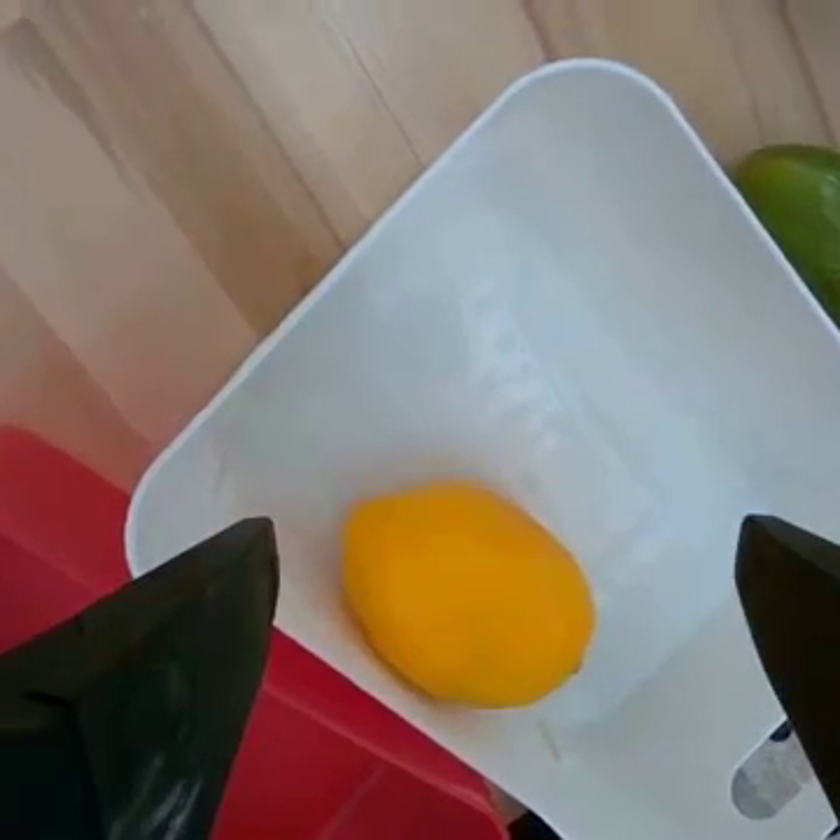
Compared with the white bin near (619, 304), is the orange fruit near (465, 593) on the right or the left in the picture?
Left

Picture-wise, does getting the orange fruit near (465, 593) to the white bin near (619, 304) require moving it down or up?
Up

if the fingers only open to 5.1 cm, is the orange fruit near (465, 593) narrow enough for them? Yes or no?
No

